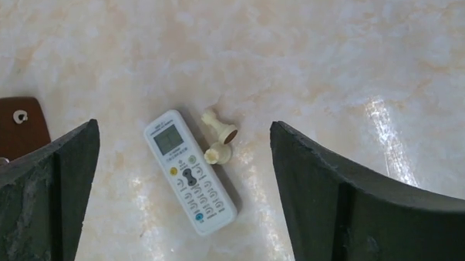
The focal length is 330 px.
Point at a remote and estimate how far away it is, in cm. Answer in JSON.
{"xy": [207, 204], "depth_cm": 34.1}
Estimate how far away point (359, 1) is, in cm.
33.3
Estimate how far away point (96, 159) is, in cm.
14.4
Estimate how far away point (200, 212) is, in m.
0.343
